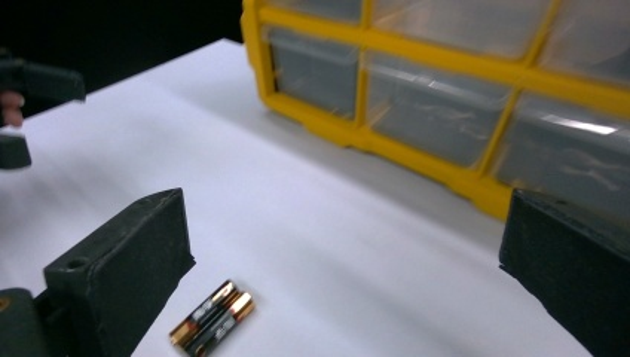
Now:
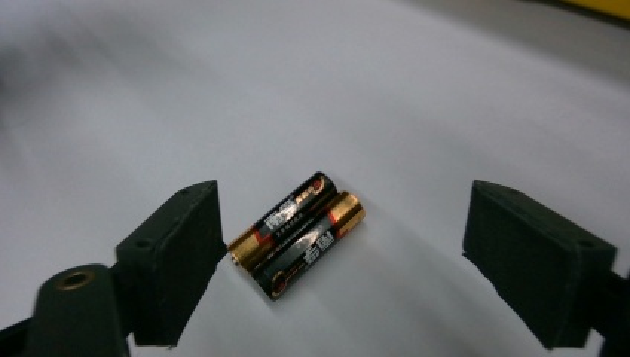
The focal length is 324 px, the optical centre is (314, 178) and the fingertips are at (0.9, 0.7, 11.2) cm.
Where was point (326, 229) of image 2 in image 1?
[230, 317]
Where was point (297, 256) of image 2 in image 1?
[212, 335]
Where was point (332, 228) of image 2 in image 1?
[234, 315]
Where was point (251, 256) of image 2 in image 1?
[184, 338]
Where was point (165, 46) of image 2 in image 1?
[126, 186]
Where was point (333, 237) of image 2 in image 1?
[235, 321]
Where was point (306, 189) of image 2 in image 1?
[219, 291]
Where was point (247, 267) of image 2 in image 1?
[181, 344]
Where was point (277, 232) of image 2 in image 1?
[200, 321]
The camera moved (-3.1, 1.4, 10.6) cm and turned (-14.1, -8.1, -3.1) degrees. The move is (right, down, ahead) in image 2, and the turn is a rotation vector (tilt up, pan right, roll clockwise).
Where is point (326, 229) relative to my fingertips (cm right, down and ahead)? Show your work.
Match in image 1: (230, 317)
Lens distortion: small
Without the rotation = (230, 317) rotated by (14.1, 8.1, 3.1) degrees = (277, 225)
Disparity in x = 277 - 326 = -49 px
Pixels from centre = 277 - 314 = -37 px
Depth = (focal length * move right - pixels from centre * move ahead) / disparity = (324 * (-3.1) - (-37) * 10.6) / (-49) = (-1004.4 - (-392.2)) / (-49) = -612.2 / (-49) = 12.5 cm
Right of the camera = (x - centre x) * depth / focal length = (326 - 314) * 12.5 / 324 = 0.5 cm
Down from the camera = (y - centre y) * depth / focal length = (229 - 178) * 12.5 / 324 = 2.0 cm
Offset = (right, down, depth) - fingertips = (0.5, 2.0, 12.5) - (0.9, 0.7, 11.2) = (-0.4, 1.3, 1.3) cm
Between the fingers? maybe
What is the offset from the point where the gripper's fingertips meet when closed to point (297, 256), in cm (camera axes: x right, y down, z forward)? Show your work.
Match in image 1: (212, 335)
Lens distortion: small
Without the rotation = (212, 335) rotated by (14.1, 8.1, 3.1) degrees = (261, 238)
Disparity in x = 261 - 297 = -36 px
Pixels from centre = 261 - 314 = -53 px
Depth = (focal length * move right - pixels from centre * move ahead) / disparity = (324 * (-3.1) - (-53) * 10.6) / (-36) = (-1004.4 - (-561.8)) / (-36) = -442.6 / (-36) = 12.3 cm
Right of the camera = (x - centre x) * depth / focal length = (297 - 314) * 12.3 / 324 = -0.6 cm
Down from the camera = (y - centre y) * depth / focal length = (256 - 178) * 12.3 / 324 = 3.0 cm
Offset = (right, down, depth) - fingertips = (-0.6, 3.0, 12.3) - (0.9, 0.7, 11.2) = (-1.5, 2.3, 1.1) cm
Between the fingers? no
